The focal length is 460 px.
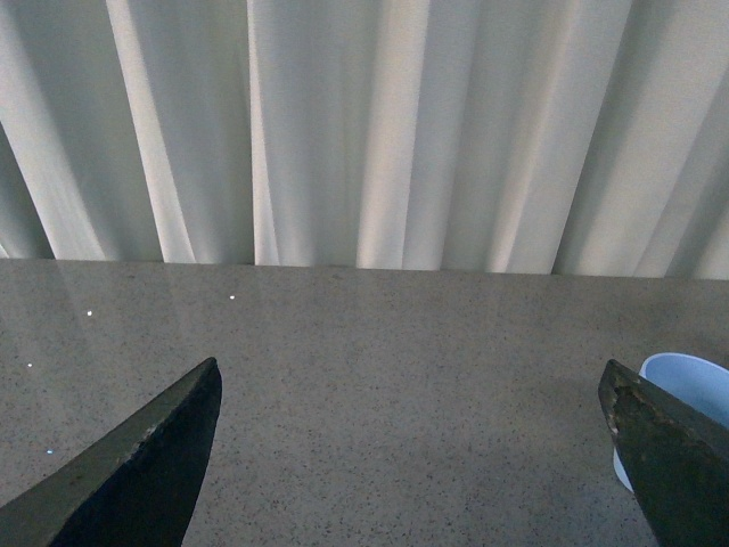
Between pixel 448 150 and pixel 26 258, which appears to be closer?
pixel 448 150

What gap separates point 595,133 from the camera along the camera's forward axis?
0.555m

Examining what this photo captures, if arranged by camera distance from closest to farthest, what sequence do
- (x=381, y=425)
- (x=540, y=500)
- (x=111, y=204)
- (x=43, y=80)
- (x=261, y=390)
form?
(x=540, y=500) → (x=381, y=425) → (x=261, y=390) → (x=43, y=80) → (x=111, y=204)

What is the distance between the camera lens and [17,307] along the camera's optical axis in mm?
552

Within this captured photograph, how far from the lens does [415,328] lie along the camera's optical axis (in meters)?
0.541

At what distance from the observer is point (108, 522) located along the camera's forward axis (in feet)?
0.206

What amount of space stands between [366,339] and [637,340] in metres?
0.322

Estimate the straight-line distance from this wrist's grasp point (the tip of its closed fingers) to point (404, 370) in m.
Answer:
0.386

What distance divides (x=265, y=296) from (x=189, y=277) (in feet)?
0.394

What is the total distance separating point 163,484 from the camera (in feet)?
0.249

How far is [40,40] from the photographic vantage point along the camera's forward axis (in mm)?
492

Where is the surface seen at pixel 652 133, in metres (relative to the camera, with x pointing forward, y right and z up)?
(0.535, 0.343, 0.174)

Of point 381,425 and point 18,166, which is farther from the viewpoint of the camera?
point 18,166

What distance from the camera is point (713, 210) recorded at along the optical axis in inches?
23.98

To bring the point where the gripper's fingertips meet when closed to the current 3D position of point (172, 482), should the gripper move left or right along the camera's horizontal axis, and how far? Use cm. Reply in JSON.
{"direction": "left", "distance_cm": 4.2}

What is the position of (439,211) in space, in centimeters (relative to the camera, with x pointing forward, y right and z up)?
(60.0, 9.9, 9.1)

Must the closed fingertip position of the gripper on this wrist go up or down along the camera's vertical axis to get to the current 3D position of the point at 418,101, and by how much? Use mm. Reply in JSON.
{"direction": "up", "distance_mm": 221}

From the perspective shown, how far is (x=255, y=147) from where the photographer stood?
1.773 ft

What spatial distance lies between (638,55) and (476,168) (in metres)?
0.209

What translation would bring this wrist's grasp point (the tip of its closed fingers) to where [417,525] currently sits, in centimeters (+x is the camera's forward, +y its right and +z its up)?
(23.5, 3.1, -16.1)

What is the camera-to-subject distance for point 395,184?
0.570m

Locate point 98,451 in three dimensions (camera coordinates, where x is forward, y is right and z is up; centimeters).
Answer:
(7.0, -4.1, -2.6)

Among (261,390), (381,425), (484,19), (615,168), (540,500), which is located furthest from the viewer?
(615,168)

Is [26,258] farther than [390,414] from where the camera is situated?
Yes

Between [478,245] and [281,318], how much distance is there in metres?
0.305

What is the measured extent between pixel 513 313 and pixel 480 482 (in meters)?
0.256

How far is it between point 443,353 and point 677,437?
1.418ft
